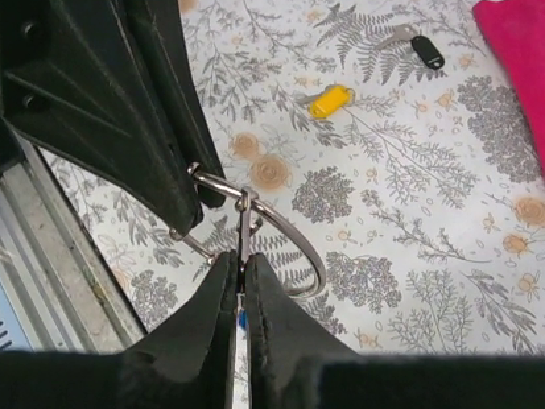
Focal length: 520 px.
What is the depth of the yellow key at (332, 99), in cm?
56.4
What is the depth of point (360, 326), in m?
0.450
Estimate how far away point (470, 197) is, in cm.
49.3
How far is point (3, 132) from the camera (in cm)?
55.5
